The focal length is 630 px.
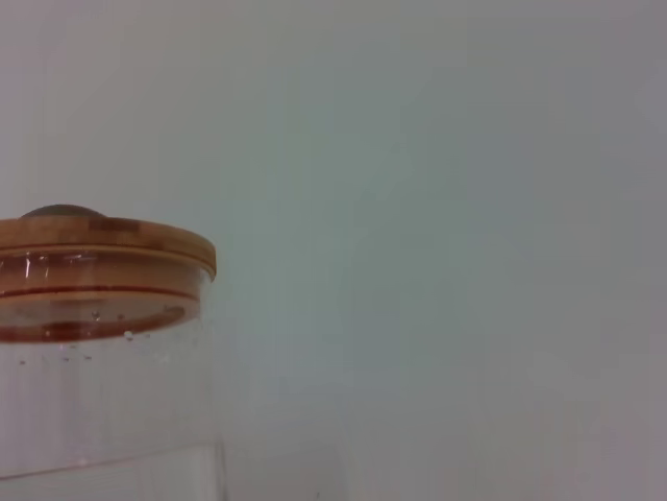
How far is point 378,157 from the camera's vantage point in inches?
18.39

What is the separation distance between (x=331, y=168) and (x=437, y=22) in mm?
136

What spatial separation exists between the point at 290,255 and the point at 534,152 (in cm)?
19.4

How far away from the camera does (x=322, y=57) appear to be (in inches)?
18.68

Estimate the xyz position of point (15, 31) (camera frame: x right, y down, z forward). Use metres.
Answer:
(-0.242, -0.164, 0.473)

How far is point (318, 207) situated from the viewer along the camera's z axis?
464 mm

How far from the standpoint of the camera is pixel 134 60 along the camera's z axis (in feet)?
1.56

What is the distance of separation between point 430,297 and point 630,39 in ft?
0.80

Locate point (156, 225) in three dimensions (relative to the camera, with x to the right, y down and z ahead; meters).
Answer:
(-0.088, -0.013, 0.304)

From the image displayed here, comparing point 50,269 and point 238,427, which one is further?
point 238,427

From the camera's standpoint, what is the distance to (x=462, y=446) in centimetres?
44.5

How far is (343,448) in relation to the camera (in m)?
0.44

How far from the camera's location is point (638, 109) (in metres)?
0.47

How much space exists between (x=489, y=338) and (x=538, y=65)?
0.21 metres

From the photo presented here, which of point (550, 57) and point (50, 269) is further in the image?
point (550, 57)

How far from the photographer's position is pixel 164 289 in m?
0.32

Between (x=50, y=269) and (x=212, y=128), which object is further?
(x=212, y=128)

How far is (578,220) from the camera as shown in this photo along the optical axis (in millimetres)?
462

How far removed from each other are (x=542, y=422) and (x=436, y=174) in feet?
0.63

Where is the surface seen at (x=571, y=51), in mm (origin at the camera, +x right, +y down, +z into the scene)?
(171, -149, 473)

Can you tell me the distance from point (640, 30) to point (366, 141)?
0.722 ft
